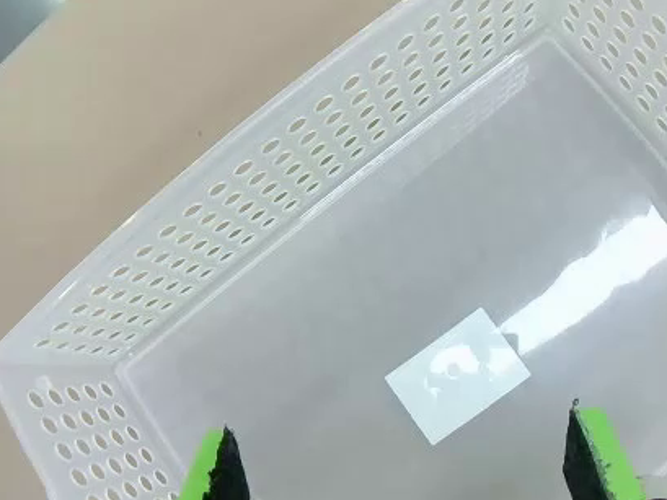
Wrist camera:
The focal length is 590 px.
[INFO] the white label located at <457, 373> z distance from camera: 23.6 cm
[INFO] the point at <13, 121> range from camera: 30.6 cm
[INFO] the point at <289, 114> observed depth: 19.2 cm
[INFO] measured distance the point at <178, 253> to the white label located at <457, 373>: 12.2 cm
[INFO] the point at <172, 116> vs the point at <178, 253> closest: the point at <178, 253>
